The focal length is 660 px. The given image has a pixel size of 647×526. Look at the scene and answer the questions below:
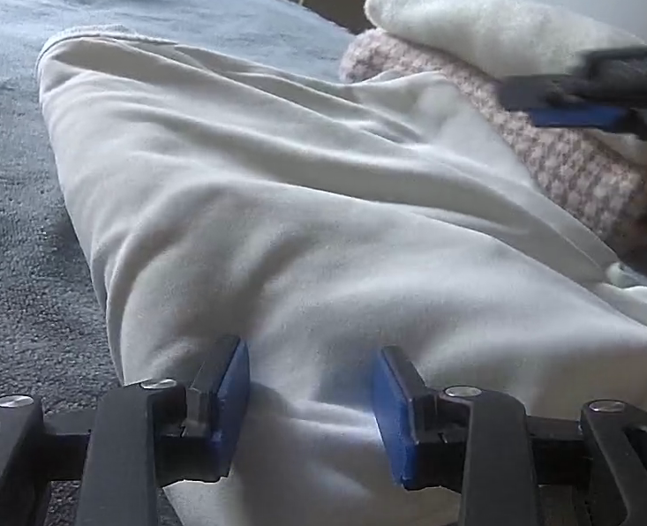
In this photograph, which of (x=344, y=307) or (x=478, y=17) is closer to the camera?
(x=344, y=307)

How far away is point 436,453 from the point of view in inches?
4.10

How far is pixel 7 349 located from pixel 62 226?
7.0 cm

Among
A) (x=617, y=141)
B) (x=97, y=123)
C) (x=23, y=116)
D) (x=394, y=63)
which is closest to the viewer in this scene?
(x=97, y=123)

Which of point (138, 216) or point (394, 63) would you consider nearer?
point (138, 216)

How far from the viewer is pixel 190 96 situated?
0.935 ft

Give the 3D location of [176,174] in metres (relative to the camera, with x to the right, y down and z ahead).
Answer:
(-0.046, -0.027, 0.203)

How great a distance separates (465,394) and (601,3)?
1.83 m

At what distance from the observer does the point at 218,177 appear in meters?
0.20

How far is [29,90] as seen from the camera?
322 mm

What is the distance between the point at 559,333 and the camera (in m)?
0.16

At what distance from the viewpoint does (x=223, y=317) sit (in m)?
0.17

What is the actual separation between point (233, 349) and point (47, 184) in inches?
5.71

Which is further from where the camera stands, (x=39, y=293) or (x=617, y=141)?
(x=617, y=141)

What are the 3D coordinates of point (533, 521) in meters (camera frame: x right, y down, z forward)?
(0.024, 0.030, 0.071)

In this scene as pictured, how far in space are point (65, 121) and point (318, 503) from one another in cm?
19.2

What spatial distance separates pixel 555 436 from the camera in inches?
3.71

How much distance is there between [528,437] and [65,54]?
0.28 m

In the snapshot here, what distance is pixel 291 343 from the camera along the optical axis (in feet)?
0.53

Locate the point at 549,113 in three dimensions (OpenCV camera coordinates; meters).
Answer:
(0.111, -0.072, 0.307)

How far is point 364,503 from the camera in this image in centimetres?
13.3

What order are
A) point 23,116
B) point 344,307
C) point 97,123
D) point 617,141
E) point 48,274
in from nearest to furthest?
point 344,307, point 48,274, point 97,123, point 23,116, point 617,141

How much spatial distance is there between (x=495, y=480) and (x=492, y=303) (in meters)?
0.09
